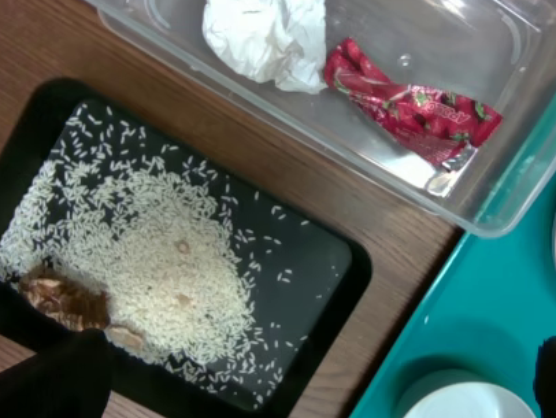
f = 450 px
Need depth of the red wrapper from the camera. Use centimetres. Round it. Answer: 31 cm
The brown food scrap at (x=65, y=300) — real length? Use centimetres. Round it. Answer: 7 cm
What depth does the camera see the brown food scrap at (x=65, y=300) at? Use centimetres. Round it. Answer: 33 cm
